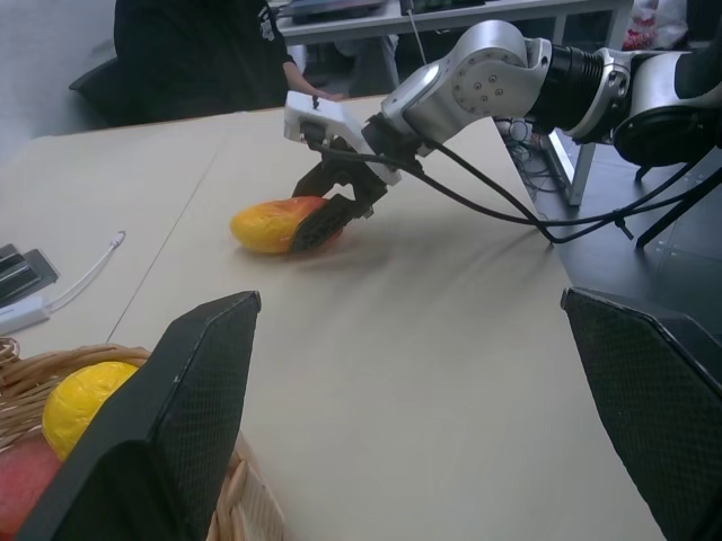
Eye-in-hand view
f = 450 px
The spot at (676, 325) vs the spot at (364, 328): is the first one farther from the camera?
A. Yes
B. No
B
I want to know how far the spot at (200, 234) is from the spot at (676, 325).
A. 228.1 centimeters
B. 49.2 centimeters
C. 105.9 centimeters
B
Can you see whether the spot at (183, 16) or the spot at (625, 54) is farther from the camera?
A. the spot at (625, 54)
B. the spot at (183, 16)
B
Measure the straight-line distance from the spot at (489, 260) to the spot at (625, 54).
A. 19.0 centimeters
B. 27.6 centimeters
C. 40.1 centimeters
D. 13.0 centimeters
A
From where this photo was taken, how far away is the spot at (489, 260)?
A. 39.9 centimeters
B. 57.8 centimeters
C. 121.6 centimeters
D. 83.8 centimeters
A
